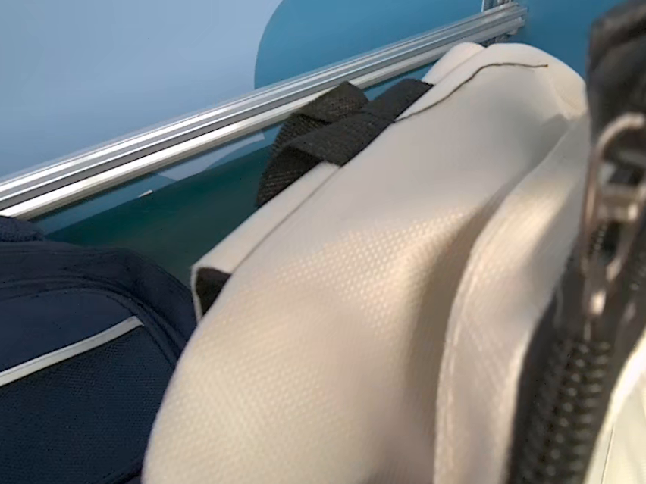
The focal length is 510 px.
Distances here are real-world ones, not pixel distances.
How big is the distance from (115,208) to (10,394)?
8.49 inches

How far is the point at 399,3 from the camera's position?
673 millimetres

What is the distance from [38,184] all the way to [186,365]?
0.486 metres

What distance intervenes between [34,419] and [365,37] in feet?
1.672

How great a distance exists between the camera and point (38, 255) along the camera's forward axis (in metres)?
0.465

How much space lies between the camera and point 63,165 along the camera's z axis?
0.556 m

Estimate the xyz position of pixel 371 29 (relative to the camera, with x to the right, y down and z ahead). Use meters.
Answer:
(0.064, -0.269, 0.677)

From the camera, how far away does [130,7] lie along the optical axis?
54.1 cm

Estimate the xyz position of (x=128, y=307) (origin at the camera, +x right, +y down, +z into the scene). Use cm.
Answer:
(-13.3, 4.1, 44.0)

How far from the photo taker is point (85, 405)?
40.3cm

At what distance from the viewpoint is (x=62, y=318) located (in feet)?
1.442

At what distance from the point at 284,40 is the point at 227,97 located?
0.092m

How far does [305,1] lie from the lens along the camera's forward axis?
61.2cm

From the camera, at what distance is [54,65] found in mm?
548

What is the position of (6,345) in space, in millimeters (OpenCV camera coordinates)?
(-199, 60, 427)

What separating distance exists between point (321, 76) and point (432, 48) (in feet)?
0.539

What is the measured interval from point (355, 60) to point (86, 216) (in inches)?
12.79

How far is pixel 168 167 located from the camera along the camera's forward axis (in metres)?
0.591
